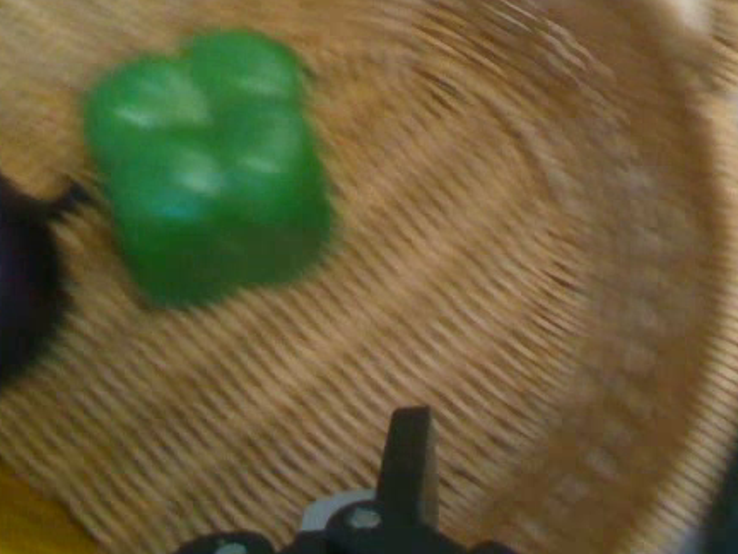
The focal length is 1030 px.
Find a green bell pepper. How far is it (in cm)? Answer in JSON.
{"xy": [210, 166], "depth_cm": 26.5}
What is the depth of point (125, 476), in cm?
33.3
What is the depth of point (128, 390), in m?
0.338
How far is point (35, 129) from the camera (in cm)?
34.0
